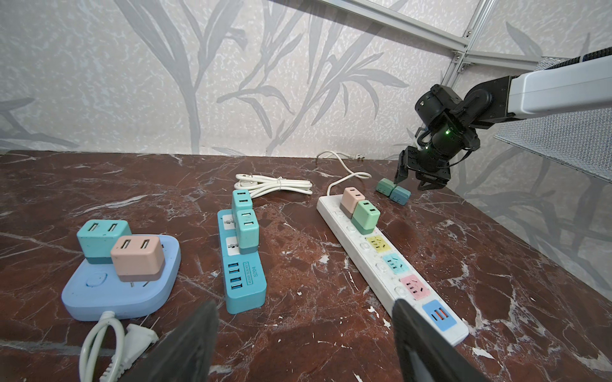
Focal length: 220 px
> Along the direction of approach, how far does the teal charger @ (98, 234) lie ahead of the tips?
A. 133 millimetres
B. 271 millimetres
A
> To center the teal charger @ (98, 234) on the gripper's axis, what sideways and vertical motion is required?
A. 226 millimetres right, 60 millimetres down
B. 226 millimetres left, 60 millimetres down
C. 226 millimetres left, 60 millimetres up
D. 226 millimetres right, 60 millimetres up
B
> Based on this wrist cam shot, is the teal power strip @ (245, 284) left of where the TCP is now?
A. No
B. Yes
B
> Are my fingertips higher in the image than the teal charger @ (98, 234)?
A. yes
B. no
B
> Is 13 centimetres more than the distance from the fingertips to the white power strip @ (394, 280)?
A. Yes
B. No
B
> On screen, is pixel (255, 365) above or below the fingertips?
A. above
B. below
B
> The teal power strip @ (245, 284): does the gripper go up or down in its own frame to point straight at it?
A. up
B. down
B
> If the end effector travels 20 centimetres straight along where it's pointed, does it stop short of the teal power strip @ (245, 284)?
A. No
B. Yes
A
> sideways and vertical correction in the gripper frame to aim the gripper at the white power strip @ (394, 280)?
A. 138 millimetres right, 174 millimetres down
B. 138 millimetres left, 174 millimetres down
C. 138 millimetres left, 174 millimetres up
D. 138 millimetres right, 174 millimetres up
A
